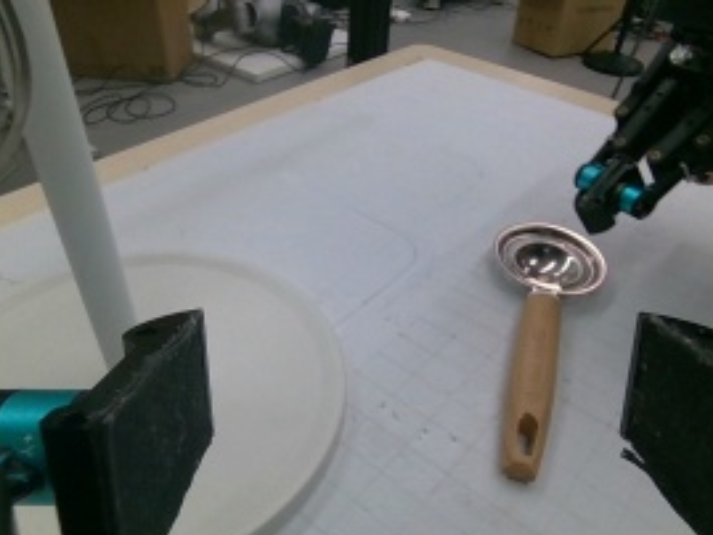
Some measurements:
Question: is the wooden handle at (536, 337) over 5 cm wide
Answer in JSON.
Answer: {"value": false}

